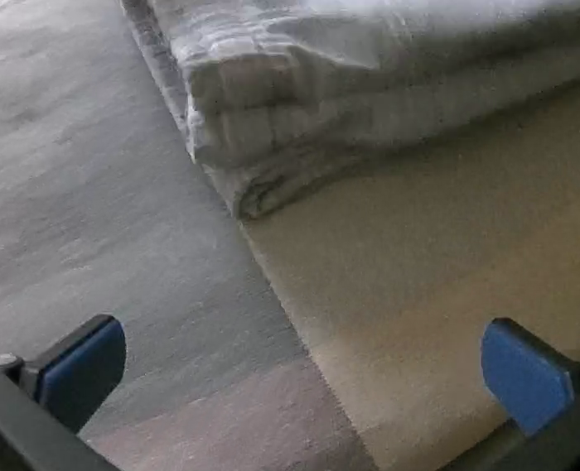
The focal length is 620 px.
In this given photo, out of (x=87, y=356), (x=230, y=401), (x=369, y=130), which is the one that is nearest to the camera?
(x=87, y=356)

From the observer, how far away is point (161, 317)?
8.20 inches

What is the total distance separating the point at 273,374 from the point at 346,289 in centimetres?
3.8

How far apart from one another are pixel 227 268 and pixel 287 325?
31 millimetres

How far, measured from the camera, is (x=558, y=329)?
0.634 feet

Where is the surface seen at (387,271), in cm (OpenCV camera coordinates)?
(3.3, 1.2, 21.0)

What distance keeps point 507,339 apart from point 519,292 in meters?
0.081

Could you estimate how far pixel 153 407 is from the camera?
0.191 m

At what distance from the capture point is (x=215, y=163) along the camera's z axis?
219mm

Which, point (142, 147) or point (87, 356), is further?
point (142, 147)

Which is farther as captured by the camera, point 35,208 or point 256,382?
point 35,208

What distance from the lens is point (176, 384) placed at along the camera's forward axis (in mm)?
195

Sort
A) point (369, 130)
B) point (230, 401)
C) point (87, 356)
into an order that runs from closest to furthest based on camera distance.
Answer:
point (87, 356), point (230, 401), point (369, 130)

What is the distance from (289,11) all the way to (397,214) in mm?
89

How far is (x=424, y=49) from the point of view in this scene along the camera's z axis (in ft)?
0.701

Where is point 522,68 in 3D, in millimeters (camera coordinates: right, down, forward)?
(94, -66, 231)

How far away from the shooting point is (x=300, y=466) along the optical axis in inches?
6.99

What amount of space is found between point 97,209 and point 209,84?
70 millimetres

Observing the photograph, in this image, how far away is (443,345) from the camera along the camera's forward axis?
19.4 cm

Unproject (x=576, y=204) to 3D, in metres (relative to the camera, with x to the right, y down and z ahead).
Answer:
(0.108, -0.010, 0.217)

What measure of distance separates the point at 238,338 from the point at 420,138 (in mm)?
103

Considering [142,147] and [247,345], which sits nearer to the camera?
[247,345]

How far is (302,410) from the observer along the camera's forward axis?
0.187m
